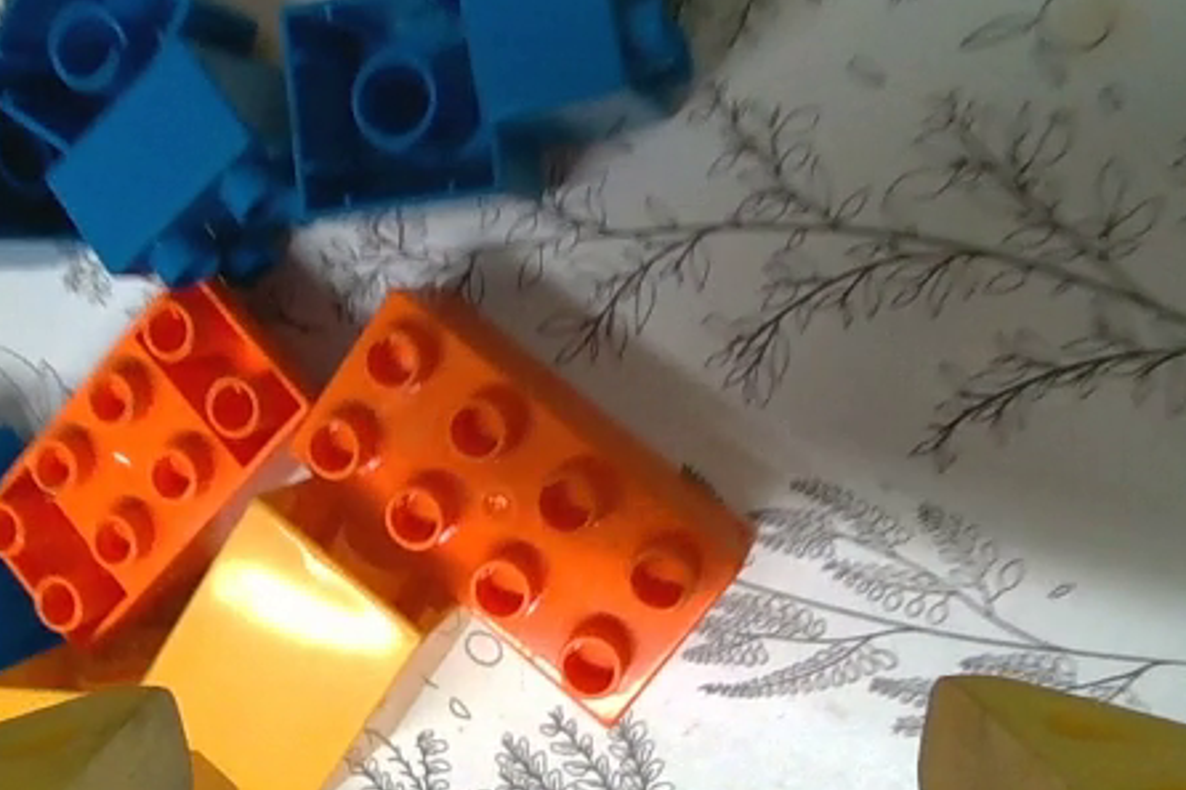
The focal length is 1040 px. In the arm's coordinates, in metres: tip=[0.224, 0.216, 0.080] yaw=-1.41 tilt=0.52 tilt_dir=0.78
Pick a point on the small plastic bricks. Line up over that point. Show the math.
Small plastic bricks: pixel (522, 496)
Spot straight below the gripper: (663, 590)
Error right in the picture ≈ -0.020 m
Error up in the picture ≈ 0.012 m
Picture right, in the arm's axes = (cos(yaw), sin(yaw)) = (cos(-1.41), sin(-1.41)) = (0.160, -0.987)
Picture up, in the arm's axes = (-sin(yaw), cos(yaw)) = (0.987, 0.160)
Move = error right · picture right + error up · picture up = -0.020 · (0.160, -0.987) + 0.012 · (0.987, 0.160) = (0.009, 0.022) m
Target = tip + move = (0.224, 0.216) + (0.009, 0.022) = (0.233, 0.238) m
Length of the move = √(0.009² + 0.022²) = 0.024 m
Lined up before the move (within 0.02 m)? 0.024 ≥ 0.02, so no
